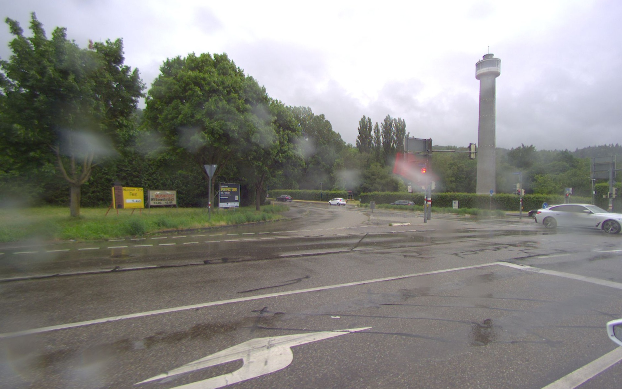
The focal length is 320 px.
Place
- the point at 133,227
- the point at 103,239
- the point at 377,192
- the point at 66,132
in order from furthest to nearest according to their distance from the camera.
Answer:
the point at 377,192 → the point at 66,132 → the point at 133,227 → the point at 103,239

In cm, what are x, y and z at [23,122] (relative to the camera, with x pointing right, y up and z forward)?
(-1274, 313, 1399)

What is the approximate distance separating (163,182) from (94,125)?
2760 cm

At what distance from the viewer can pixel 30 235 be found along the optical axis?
35.2 feet

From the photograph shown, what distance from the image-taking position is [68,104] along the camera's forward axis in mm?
13942

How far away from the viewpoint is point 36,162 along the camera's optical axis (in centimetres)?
1476

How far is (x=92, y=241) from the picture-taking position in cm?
1152

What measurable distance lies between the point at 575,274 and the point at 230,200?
2647cm

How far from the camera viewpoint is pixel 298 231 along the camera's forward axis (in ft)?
46.6

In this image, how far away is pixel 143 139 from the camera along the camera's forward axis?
22.4m

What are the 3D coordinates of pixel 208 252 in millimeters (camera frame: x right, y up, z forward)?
(-5284, -2693, 16094)

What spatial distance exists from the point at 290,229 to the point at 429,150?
14930 millimetres

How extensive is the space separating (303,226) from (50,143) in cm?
1264

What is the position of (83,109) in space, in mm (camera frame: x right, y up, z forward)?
(-10601, 3850, 14696)

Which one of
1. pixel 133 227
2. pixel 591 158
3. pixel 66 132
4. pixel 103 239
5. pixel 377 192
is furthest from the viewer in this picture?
pixel 377 192

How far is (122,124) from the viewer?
17.8 m

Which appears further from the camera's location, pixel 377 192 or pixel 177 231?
pixel 377 192

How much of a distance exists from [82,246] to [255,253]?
64.5 ft

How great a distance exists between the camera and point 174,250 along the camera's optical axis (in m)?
14.0

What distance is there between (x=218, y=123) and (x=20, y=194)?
27073 millimetres

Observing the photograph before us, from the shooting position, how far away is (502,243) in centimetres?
1106

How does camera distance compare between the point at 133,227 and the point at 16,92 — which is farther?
the point at 16,92

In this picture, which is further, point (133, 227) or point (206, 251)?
point (206, 251)
